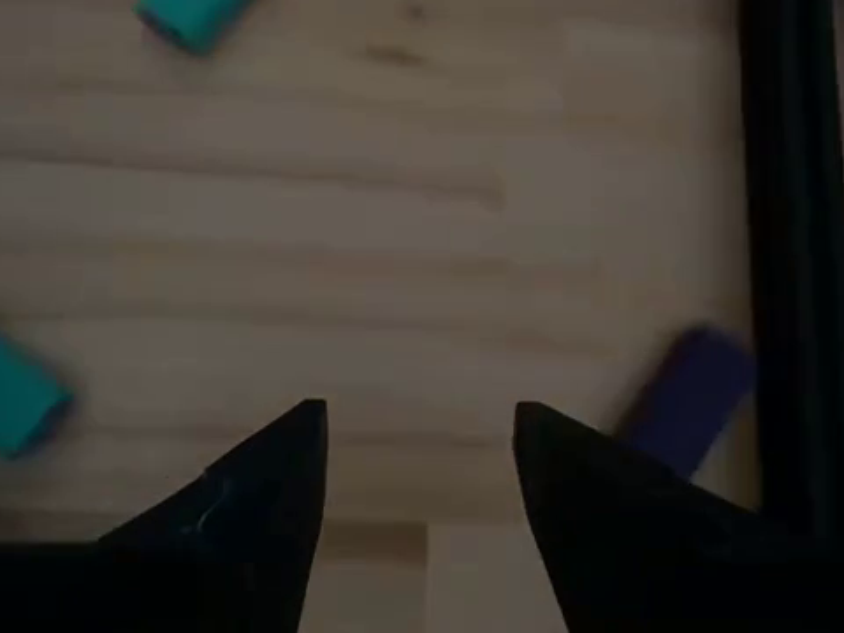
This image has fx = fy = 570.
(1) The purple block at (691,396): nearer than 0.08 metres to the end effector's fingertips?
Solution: no
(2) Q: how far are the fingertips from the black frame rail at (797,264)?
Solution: Roughly 166 millimetres.
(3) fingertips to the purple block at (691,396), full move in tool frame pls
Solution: Right: 96 millimetres, down: 35 millimetres, forward: 71 millimetres.
